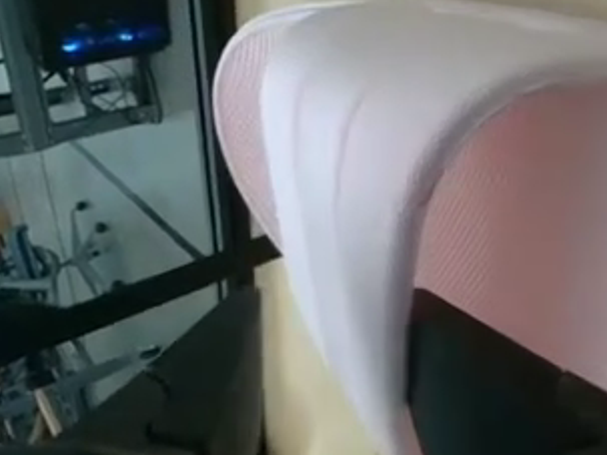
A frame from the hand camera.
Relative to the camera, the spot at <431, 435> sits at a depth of 9.3 cm.
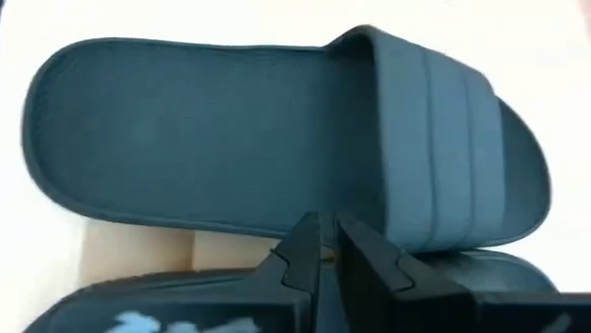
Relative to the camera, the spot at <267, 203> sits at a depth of 13.8 cm.
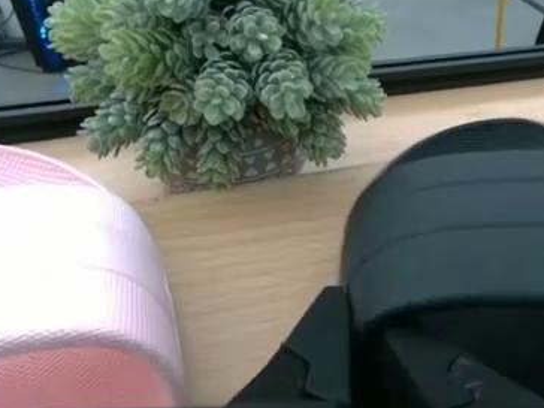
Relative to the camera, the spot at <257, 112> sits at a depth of 20.0 cm.
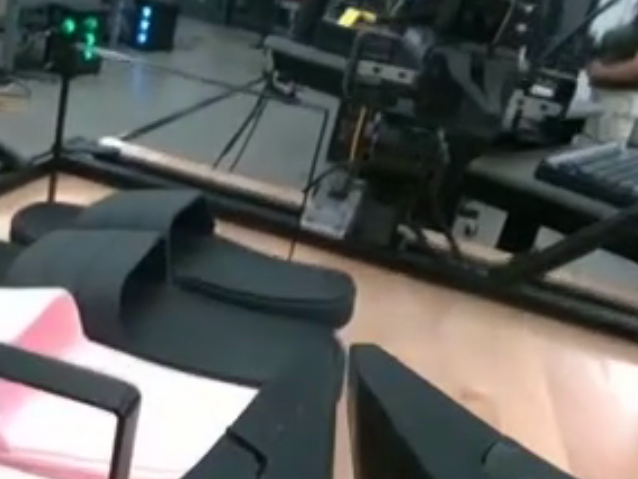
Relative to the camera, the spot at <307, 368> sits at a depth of 9.6 cm.
